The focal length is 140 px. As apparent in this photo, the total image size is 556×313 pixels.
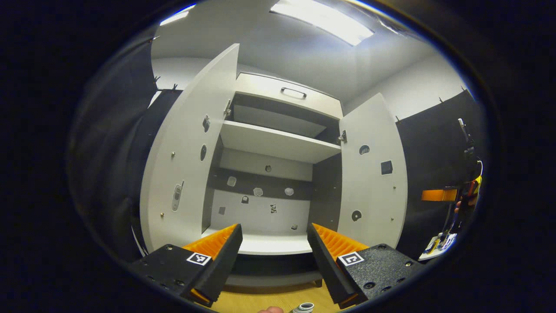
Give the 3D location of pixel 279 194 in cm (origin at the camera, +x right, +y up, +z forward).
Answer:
(1.4, -20.1, 67.1)

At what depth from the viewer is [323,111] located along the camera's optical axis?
1.852 feet

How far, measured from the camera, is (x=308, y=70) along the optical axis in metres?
1.335

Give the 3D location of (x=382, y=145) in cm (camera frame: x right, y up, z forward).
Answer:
(31.7, 4.5, 33.2)

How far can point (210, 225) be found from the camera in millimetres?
538

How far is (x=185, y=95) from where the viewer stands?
0.492 ft

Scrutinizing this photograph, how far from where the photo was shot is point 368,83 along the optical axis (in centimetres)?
119.0

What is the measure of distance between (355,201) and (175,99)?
1.294 meters

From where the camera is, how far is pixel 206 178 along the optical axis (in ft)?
1.140

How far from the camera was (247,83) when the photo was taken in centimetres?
51.4

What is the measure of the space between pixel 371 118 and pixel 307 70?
1421 mm

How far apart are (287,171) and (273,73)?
1.611 m

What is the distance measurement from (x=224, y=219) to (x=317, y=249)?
23.59 inches

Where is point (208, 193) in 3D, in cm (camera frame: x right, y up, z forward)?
(-26.9, -15.4, 48.1)

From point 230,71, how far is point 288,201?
668mm

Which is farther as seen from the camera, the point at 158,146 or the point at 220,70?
the point at 220,70

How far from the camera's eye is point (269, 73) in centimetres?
155.0

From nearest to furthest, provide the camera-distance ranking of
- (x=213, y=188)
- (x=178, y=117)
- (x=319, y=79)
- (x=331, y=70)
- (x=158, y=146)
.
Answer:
(x=158, y=146) < (x=178, y=117) < (x=213, y=188) < (x=331, y=70) < (x=319, y=79)

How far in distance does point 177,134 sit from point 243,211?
1.823 feet

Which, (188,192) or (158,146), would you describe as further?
(188,192)

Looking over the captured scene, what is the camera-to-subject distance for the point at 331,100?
61.4 cm

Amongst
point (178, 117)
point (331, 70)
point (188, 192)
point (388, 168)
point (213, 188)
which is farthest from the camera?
point (331, 70)

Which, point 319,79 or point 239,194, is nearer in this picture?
point 239,194
